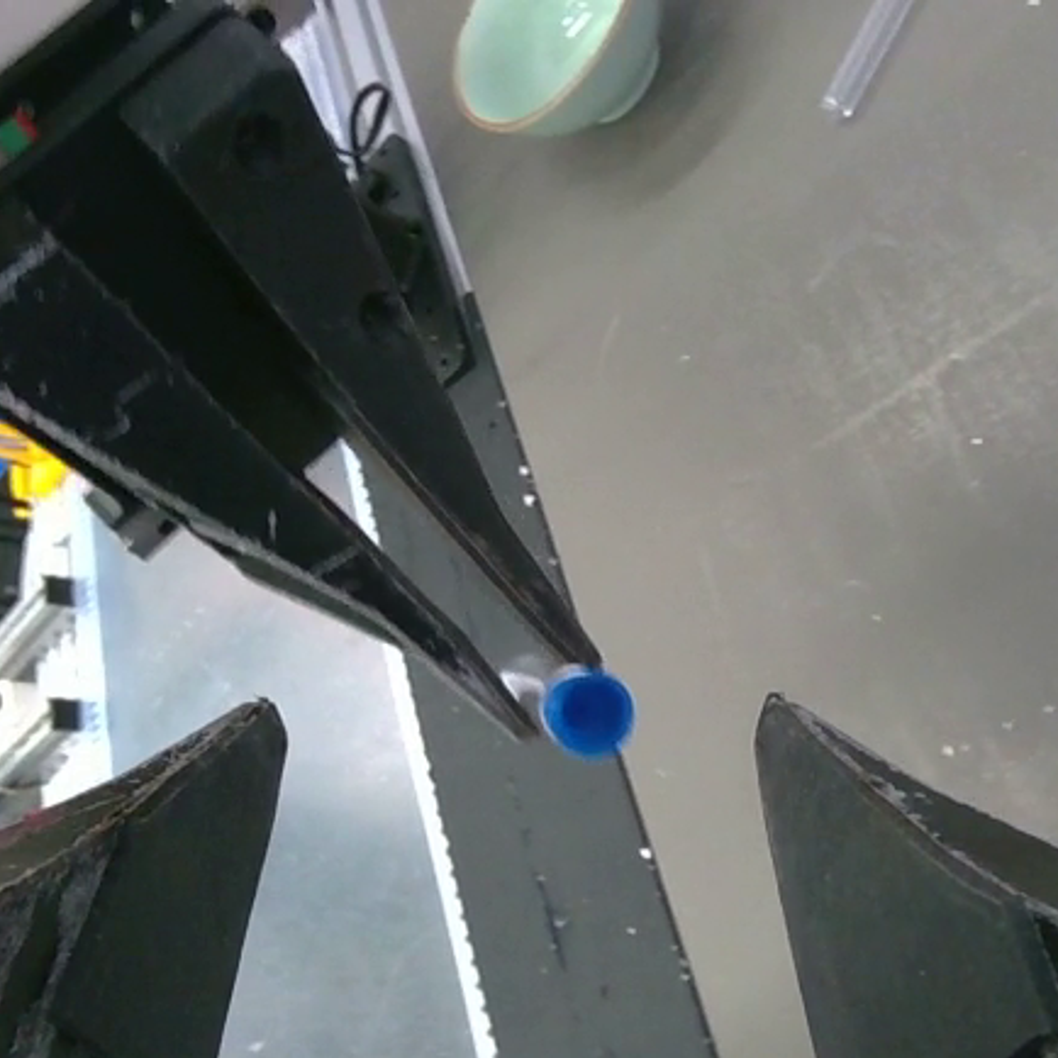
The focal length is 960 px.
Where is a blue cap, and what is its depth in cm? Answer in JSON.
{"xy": [588, 708], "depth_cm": 14.6}
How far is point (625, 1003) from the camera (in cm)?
40.4
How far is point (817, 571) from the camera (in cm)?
37.8
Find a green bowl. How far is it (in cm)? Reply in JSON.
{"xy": [547, 67], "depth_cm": 48.9}
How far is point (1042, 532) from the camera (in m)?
0.324
